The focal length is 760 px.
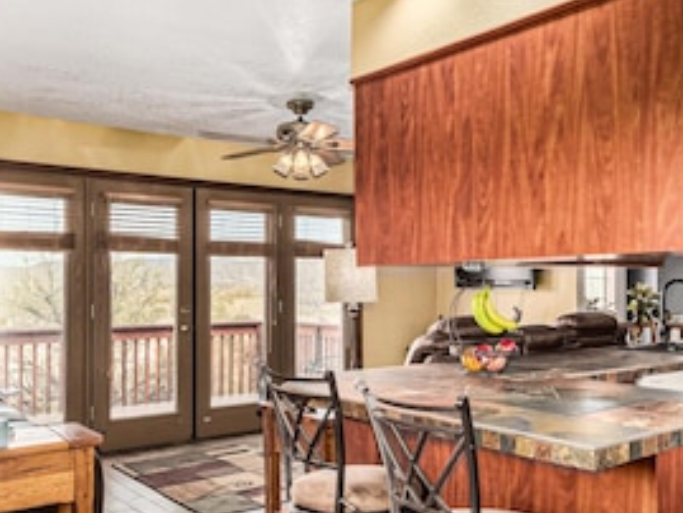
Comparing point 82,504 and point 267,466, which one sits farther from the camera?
point 267,466

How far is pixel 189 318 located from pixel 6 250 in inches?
58.4

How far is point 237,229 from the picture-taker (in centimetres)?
714

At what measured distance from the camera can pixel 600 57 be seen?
2.48 meters

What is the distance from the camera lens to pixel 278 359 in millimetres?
7229

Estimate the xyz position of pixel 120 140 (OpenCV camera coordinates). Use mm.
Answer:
(-1763, -940, 6618)

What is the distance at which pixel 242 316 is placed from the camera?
23.5 feet

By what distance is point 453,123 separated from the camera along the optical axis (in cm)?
307

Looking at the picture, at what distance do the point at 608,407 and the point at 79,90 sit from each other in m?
4.27

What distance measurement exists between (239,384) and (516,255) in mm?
4788

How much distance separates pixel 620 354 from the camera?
4.52 meters

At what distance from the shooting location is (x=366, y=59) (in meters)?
3.51

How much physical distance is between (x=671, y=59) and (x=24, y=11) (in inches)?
122

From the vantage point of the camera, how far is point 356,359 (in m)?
7.62

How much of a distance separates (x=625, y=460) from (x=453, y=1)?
1.94m

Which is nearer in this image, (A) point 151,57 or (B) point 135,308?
(A) point 151,57

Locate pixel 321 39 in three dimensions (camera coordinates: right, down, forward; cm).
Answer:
(-8, -117, 419)

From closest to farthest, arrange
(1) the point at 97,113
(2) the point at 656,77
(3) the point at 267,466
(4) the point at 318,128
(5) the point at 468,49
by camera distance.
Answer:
(2) the point at 656,77 → (5) the point at 468,49 → (3) the point at 267,466 → (4) the point at 318,128 → (1) the point at 97,113

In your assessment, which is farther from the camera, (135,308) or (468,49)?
(135,308)

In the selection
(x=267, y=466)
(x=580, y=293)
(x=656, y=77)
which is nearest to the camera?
(x=656, y=77)

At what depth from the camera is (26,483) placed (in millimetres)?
3258

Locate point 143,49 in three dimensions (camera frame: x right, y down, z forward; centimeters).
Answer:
(-107, -115, 448)

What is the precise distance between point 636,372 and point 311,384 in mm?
1675
